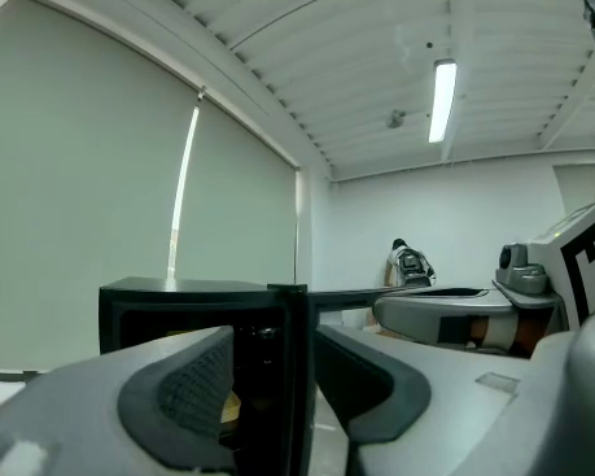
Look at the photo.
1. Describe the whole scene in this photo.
A gripper with grey fingers and dark textured pads is in front of an open black box-like cabinet in a pale room. Large pale blinds or panels cover the left side, and a bright light hangs from a ribbed white ceiling. Grey mechanical equipment is visible on the right, with a dark and light bag-like shape by the far wall.
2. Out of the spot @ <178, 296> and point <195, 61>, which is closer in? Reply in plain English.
The spot @ <178, 296>, I think.
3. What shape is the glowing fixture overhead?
A long, narrow rectangle
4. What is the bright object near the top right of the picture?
A ceiling light
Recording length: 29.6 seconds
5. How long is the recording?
The recording is 29.6 seconds long.
